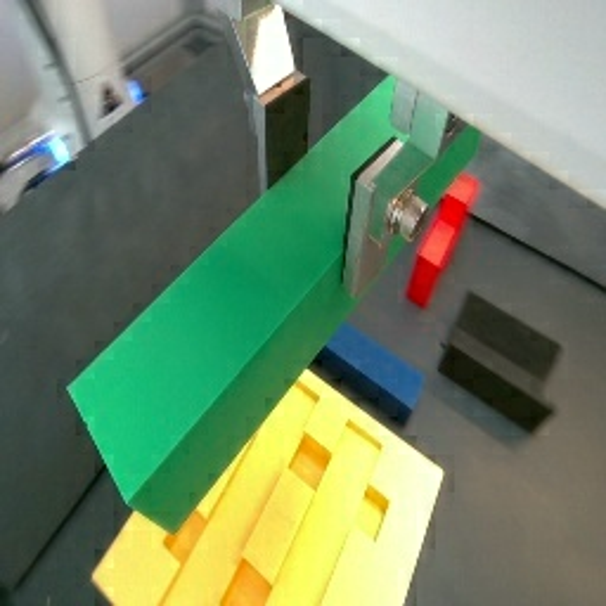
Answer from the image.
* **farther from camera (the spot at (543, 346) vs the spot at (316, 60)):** spot at (316, 60)
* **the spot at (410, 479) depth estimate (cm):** 35.1
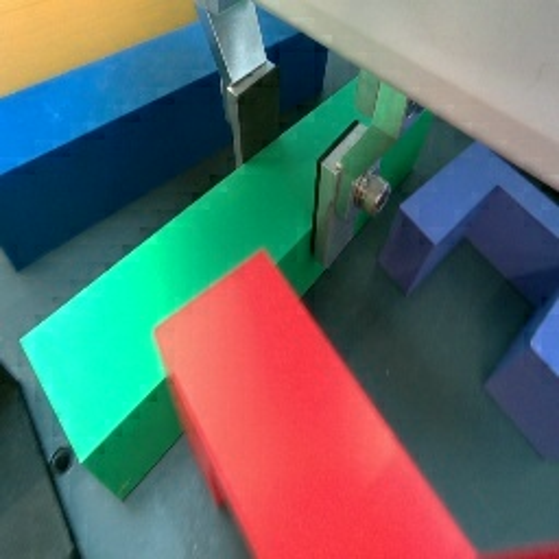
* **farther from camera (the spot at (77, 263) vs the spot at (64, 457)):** spot at (77, 263)
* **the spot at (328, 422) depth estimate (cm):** 6.6
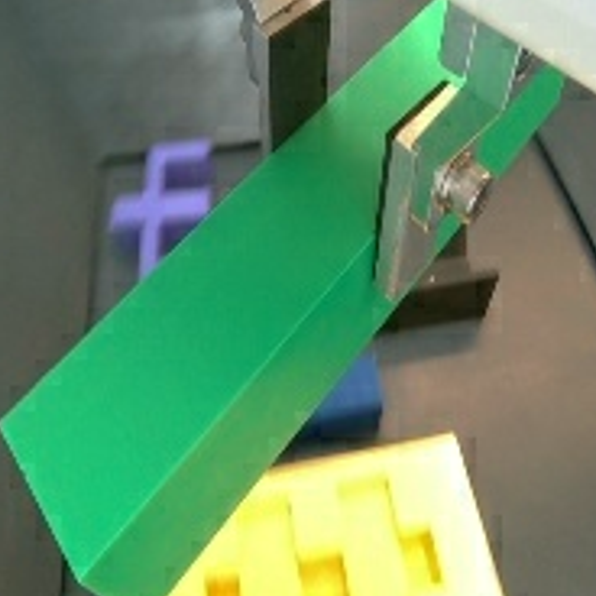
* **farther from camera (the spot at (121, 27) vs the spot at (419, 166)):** spot at (121, 27)
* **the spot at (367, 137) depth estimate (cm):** 16.4
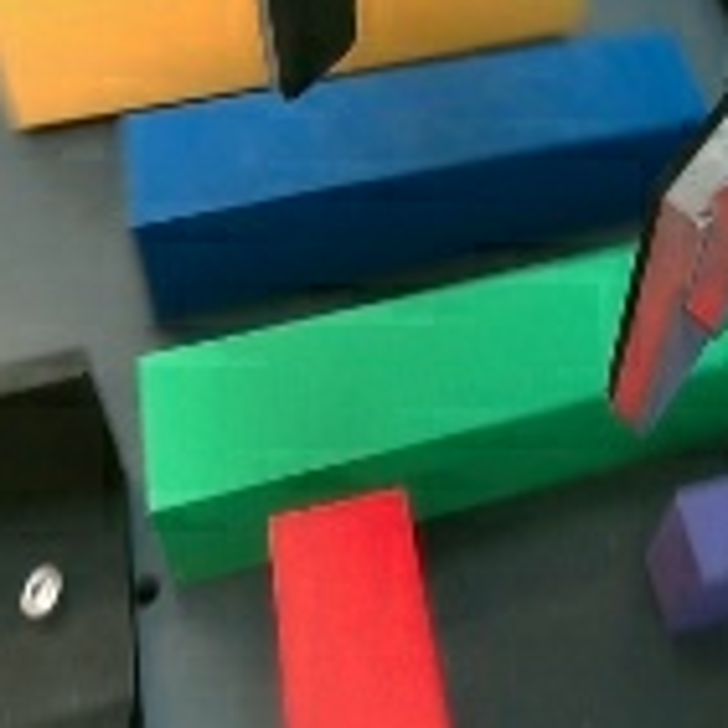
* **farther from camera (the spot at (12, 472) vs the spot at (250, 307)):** spot at (250, 307)
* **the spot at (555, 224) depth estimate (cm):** 29.2
